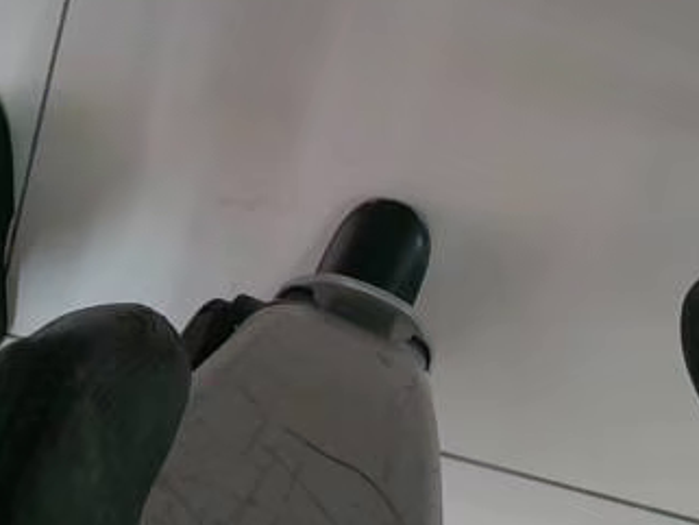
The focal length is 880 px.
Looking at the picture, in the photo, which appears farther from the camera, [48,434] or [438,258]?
[438,258]

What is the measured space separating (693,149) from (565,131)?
0.086 metres

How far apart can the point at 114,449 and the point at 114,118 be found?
556 mm

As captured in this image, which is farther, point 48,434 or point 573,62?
point 573,62

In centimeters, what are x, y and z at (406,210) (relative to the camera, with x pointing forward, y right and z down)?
(59.7, 3.9, -3.7)

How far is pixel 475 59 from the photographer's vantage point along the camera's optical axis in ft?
1.920

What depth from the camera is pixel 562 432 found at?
1.959 feet

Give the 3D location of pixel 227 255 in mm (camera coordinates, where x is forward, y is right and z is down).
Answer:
(606, -84, -6)

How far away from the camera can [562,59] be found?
1.904ft

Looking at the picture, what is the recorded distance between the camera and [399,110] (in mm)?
593

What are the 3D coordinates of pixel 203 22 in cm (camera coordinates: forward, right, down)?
(59.6, -10.0, -16.6)

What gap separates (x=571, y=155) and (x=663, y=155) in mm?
61

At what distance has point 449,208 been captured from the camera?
0.597 m

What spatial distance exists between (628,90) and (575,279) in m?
0.132

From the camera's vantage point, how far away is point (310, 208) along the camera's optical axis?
603 millimetres

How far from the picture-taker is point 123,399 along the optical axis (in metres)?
0.082

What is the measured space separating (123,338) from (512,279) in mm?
524

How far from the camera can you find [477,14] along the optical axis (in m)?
0.582

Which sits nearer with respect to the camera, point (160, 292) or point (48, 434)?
point (48, 434)

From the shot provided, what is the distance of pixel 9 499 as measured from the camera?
0.064 meters

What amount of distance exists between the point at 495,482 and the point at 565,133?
0.252 meters
